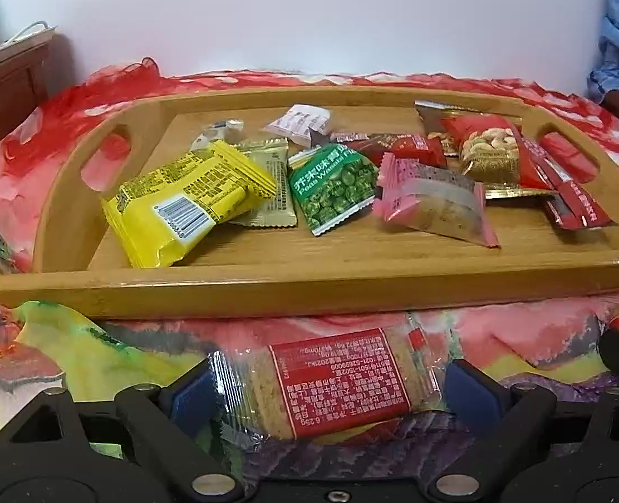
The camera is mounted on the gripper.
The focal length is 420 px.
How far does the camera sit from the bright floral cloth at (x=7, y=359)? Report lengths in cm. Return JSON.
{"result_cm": 15.5}
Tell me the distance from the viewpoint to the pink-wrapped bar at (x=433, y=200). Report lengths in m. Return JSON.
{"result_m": 0.195}
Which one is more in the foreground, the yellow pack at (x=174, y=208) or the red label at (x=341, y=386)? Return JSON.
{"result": "red label"}
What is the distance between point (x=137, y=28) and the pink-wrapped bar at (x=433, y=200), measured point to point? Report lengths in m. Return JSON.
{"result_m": 0.612}
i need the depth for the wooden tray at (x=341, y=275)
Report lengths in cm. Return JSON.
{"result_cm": 16.2}
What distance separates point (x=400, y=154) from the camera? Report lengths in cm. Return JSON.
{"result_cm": 25.7}
